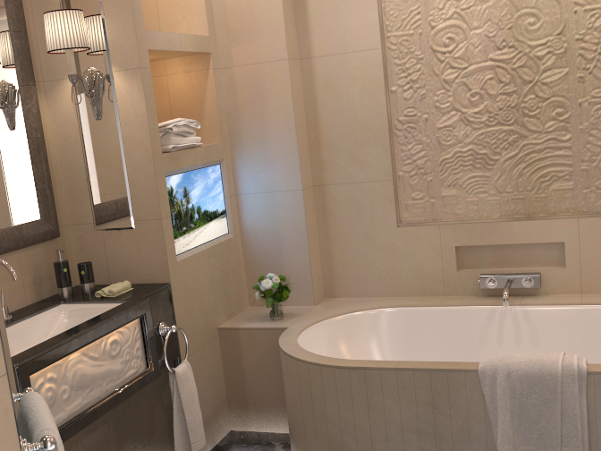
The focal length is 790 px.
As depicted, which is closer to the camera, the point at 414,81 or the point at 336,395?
the point at 336,395

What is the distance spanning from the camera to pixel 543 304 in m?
3.67

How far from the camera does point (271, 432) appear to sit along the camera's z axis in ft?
12.6

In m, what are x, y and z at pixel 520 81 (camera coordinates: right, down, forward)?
(1.01, -0.66, 3.71)

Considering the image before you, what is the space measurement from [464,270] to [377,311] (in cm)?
48

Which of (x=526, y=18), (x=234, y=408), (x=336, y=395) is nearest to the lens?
(x=336, y=395)

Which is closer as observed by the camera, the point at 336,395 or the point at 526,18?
the point at 336,395

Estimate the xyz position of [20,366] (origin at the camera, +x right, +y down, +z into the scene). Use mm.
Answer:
(-880, 442, 2456)

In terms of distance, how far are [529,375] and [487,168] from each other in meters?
1.31

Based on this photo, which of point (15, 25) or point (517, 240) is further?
point (517, 240)

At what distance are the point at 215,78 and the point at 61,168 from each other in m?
0.91

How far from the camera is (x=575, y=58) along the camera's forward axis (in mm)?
3609

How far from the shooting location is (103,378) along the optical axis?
9.53 ft

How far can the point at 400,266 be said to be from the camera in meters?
4.03

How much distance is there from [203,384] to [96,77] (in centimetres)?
147

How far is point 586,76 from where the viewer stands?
11.8 feet

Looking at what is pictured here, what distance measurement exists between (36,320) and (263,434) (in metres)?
1.28

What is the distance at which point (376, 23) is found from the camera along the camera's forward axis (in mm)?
3860

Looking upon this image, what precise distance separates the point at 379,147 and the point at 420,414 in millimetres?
1466

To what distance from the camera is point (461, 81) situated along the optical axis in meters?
3.79

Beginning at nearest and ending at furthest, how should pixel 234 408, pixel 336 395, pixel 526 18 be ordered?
pixel 336 395
pixel 526 18
pixel 234 408

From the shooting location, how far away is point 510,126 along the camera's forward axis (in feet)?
12.3

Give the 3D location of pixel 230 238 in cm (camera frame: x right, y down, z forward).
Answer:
(-36, 7, 403)
